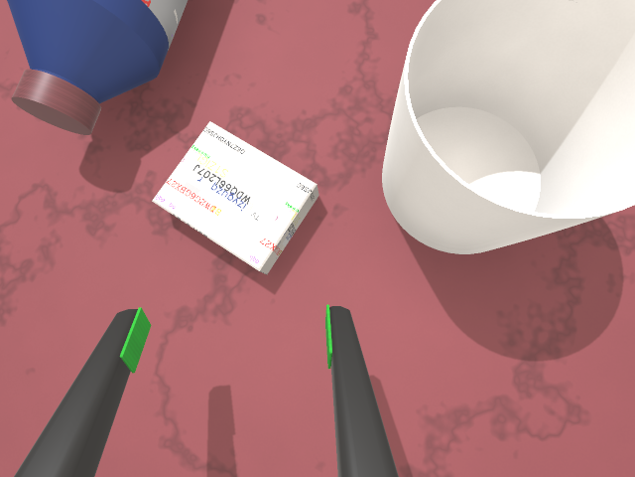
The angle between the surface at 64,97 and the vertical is 40°.
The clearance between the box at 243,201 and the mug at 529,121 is 31 millimetres.
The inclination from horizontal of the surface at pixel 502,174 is 0°.
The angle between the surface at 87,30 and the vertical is 37°.
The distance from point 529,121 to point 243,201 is 137 millimetres.
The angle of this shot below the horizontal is 78°.
